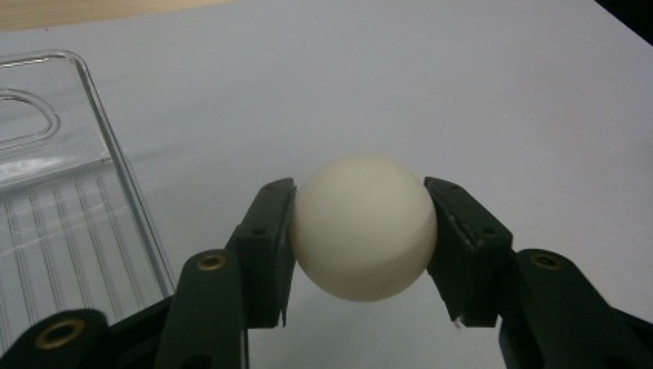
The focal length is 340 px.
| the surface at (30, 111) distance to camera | 19.4cm. |
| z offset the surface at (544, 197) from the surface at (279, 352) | 8.9cm. |
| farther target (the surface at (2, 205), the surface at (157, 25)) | The surface at (157, 25). |
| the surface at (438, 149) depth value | 25.2cm. |
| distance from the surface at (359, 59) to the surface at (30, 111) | 22.9cm. |
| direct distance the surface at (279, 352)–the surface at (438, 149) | 17.7cm. |
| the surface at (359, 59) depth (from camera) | 28.2cm. |
